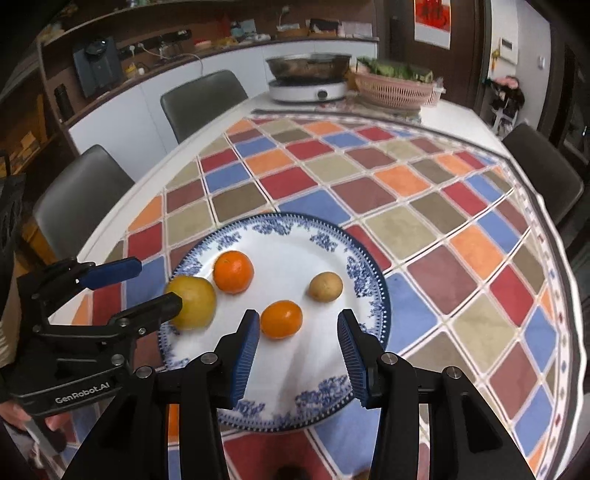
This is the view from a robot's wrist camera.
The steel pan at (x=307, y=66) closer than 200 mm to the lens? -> no
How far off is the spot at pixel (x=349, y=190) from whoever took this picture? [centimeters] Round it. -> 29 cm
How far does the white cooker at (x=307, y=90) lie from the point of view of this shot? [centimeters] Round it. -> 49 cm
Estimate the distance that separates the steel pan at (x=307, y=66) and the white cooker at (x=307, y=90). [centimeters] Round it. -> 7 cm
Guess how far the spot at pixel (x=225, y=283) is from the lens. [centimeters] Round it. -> 19 cm
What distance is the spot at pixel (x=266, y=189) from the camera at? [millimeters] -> 309 mm
